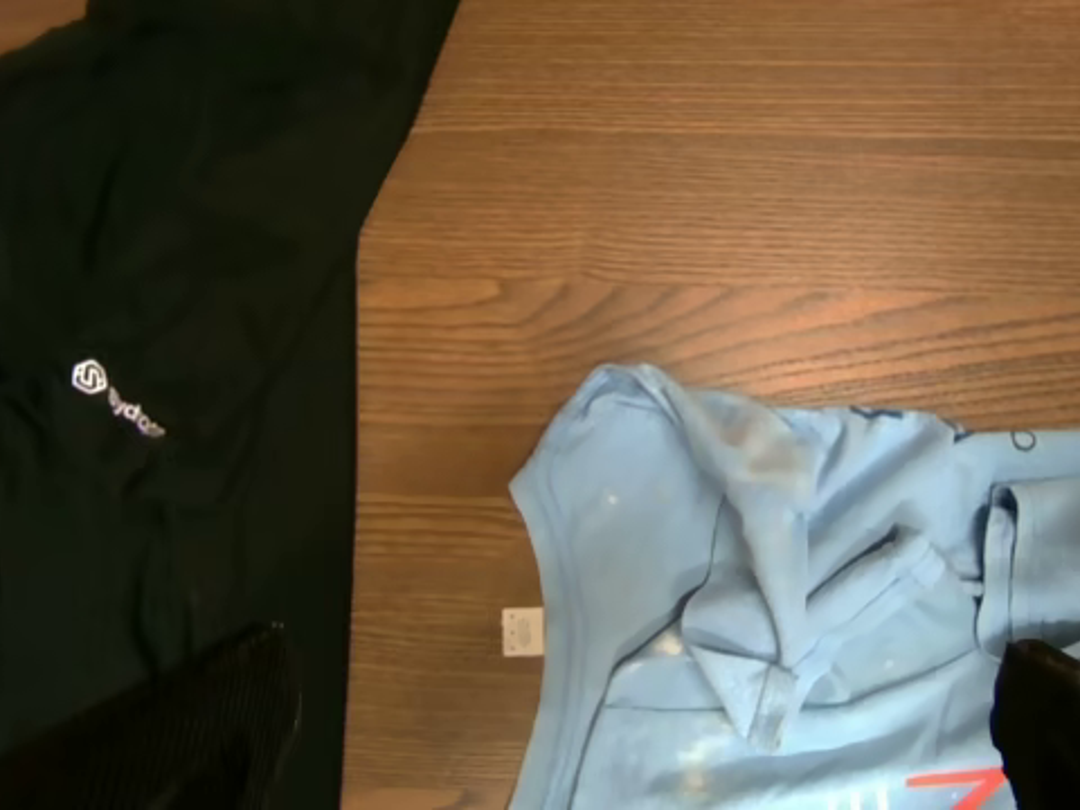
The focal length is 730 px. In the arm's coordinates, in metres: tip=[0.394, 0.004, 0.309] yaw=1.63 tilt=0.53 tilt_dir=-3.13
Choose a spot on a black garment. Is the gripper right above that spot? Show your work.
Black garment: pixel (131, 338)
Going straight down, the gripper lands at: (631, 509)
Error right in the image ~ -0.273 m
Error up in the image ~ 0.090 m
Image right, in the arm's axes = (cos(yaw), sin(yaw)) = (cos(1.63), sin(1.63)) = (-0.059, 0.998)
Image up, in the arm's axes = (-sin(yaw), cos(yaw)) = (-0.998, -0.059)
Move = error right * image right + error up * image up = -0.273 * (-0.059, 0.998) + 0.090 * (-0.998, -0.059) = (-0.074, -0.278) m
New position = tip + move = (0.394, 0.004) + (-0.074, -0.278) = (0.320, -0.274) m
Distance to move = sqrt((-0.074)**2 + (-0.278)**2) = 0.288 m
Lined up (within 0.02 m)? 0.288 >= 0.02, so no
